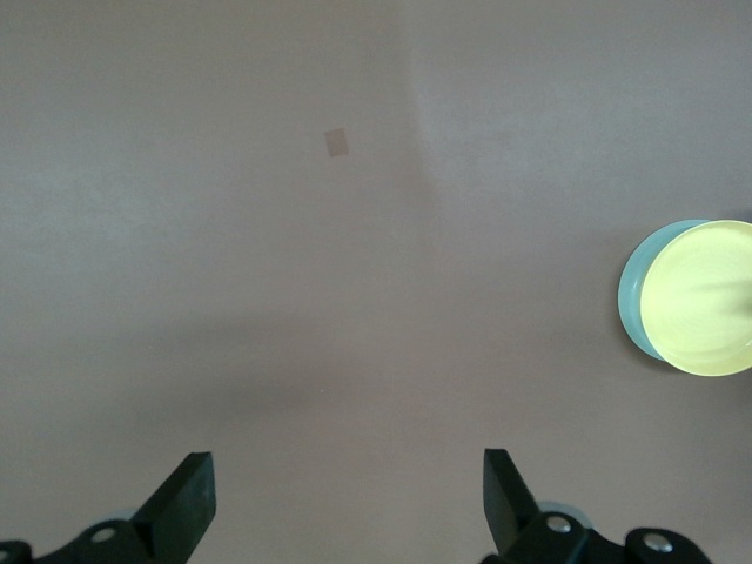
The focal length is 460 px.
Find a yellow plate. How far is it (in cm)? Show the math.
Pixel: (696, 300)
Edge pixels: (696, 227), (696, 374)
Size in the image = 374 - 227 = 147 px
Physical size ~ 17.4 cm
Distance = focal length * physical size / size in the image = 460 * 17.4 / 147 = 54.4 cm
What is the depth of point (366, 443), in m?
0.59
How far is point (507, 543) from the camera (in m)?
0.12
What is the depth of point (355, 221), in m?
0.55
